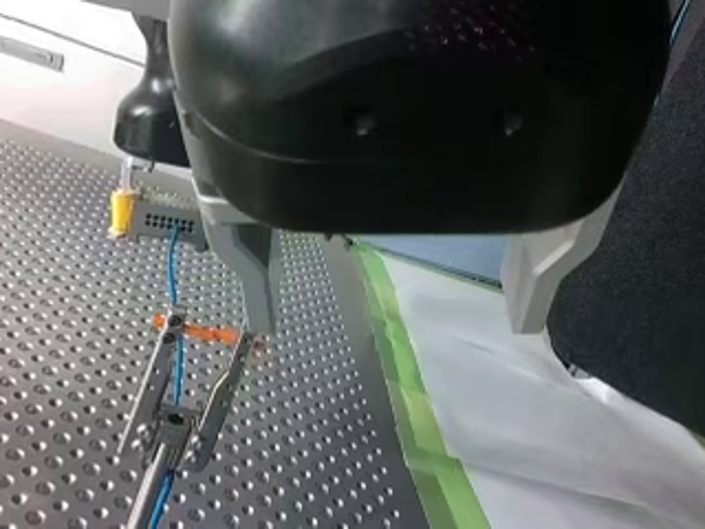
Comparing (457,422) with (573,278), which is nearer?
(457,422)

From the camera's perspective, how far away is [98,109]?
4.001ft

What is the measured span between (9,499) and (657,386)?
71.3 centimetres

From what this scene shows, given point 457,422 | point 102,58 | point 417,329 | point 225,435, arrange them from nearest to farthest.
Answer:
point 225,435
point 457,422
point 417,329
point 102,58

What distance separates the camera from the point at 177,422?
9.55 inches

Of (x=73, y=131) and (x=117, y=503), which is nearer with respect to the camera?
(x=117, y=503)

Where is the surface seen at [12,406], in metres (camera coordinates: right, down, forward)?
(-0.198, 0.083, 0.386)

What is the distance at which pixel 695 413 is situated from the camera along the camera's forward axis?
2.563ft

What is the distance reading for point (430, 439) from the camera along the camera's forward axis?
52.7cm

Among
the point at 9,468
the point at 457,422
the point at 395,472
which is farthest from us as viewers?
the point at 457,422

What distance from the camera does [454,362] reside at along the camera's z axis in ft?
2.268

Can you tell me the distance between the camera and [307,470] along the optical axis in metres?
0.436

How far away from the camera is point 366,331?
66.0cm

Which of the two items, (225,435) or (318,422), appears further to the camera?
(318,422)

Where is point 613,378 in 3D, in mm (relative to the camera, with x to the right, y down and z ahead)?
(324, 141, 833)

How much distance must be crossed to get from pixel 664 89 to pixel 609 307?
27.4cm

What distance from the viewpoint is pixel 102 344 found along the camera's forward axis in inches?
18.60

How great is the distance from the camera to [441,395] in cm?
60.7

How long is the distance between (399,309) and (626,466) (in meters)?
0.275

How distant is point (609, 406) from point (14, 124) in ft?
2.531

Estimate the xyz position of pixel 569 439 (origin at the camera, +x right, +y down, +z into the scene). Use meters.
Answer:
(0.209, 0.169, 0.645)

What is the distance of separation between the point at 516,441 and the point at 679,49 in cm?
54.4

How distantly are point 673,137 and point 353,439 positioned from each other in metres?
0.572
